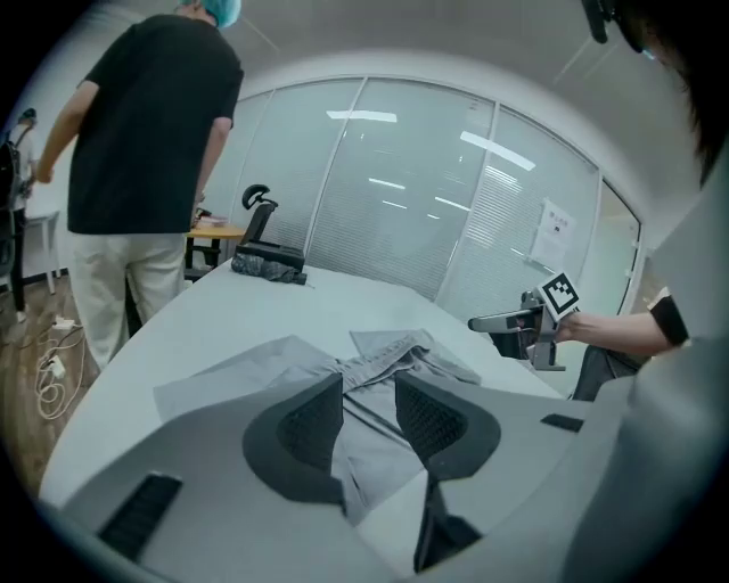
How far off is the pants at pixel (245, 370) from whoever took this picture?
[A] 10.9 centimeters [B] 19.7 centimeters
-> [B]
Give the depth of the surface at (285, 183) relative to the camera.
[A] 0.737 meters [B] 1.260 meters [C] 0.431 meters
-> [B]
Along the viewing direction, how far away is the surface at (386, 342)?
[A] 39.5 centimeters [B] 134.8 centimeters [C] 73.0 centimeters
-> [A]
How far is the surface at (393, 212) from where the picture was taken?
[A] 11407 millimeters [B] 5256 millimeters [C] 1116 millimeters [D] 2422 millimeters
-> [C]
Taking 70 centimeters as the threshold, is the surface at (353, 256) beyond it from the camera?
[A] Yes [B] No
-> [A]
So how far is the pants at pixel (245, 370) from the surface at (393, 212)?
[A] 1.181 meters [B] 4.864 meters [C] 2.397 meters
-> [A]
